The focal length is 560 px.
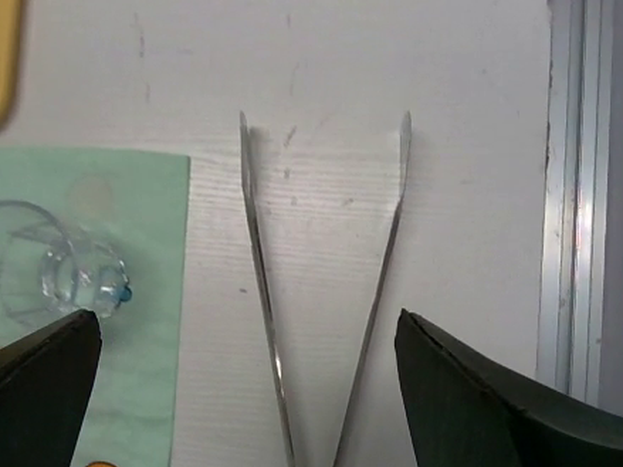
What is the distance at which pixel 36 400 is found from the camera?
0.104 m

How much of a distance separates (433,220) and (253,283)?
0.411 ft

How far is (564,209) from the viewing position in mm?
372

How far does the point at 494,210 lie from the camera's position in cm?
36.8

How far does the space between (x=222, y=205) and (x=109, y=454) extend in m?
0.189

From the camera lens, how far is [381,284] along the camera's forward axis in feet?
1.198

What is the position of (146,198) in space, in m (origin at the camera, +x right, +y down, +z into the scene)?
(-0.115, -0.025, 0.382)

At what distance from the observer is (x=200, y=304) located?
0.373 m

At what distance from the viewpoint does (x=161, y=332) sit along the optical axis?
1.222 ft

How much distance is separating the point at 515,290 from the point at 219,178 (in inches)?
8.18

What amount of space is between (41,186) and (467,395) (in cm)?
37.0

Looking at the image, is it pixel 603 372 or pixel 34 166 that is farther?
pixel 34 166

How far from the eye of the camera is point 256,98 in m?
0.385

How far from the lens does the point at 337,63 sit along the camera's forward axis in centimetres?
38.4

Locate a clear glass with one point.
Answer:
[43,277]

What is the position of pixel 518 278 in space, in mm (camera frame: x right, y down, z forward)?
(132, 29, 363)
